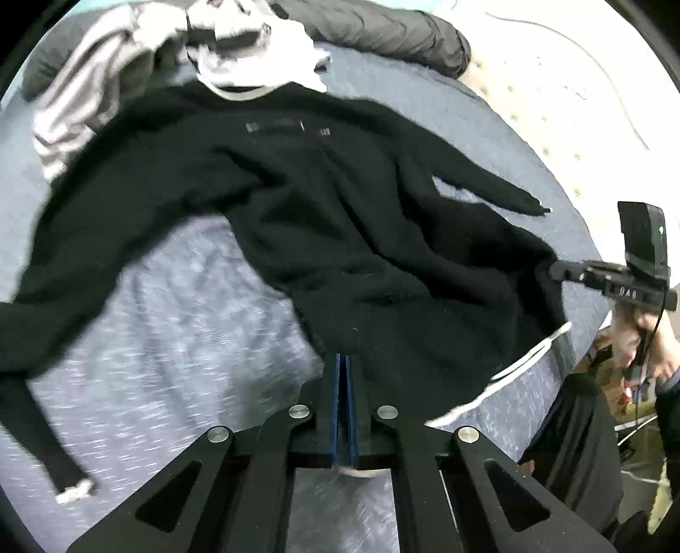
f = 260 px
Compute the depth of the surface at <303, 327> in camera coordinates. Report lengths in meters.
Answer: 0.215
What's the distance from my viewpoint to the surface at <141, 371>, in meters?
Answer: 0.152
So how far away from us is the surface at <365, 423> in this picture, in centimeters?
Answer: 7.2
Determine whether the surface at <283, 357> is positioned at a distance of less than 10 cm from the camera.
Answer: Nope
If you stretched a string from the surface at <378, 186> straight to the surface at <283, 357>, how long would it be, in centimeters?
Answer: 22.9
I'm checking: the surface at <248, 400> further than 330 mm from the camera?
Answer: Nope
